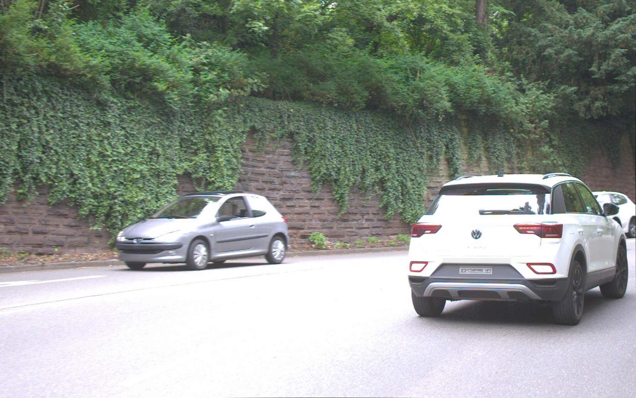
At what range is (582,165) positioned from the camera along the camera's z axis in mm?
38451

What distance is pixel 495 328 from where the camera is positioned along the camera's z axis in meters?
11.7

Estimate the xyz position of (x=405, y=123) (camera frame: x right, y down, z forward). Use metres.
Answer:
(2.51, -1.99, 31.66)

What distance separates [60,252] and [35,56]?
12.8ft

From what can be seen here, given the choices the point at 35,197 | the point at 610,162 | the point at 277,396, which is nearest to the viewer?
the point at 277,396

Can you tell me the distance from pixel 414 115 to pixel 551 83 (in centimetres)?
709

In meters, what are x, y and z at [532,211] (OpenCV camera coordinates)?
(2.12, 0.16, 11.11)

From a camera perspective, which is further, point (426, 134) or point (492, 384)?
point (426, 134)

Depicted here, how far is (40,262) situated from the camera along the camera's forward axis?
20.7 m

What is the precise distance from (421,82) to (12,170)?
13.8 meters

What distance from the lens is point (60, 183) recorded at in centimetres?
2276

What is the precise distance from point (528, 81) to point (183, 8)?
45.2 feet

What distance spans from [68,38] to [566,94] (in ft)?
64.0

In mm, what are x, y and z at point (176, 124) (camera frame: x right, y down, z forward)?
(-3115, -1565, 25361)

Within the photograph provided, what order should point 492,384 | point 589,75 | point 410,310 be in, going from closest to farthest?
point 492,384 → point 410,310 → point 589,75

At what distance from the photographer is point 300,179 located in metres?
28.5

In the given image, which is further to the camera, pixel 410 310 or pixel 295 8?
pixel 295 8

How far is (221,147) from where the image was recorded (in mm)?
26354

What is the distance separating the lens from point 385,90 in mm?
31379

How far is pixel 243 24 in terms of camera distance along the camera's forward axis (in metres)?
28.3

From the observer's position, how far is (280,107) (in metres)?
28.2

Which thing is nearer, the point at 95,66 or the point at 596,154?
the point at 95,66

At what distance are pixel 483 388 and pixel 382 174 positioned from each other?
22.1 m
